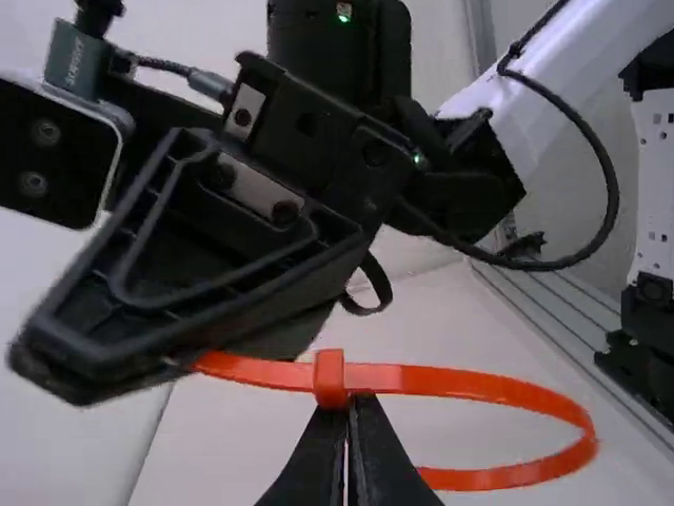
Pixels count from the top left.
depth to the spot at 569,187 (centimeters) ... 96.2
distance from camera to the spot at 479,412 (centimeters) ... 56.7
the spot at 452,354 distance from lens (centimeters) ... 69.3
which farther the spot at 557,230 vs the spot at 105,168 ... spot at 557,230
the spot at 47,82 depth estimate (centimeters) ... 12.7
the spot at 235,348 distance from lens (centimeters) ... 9.2
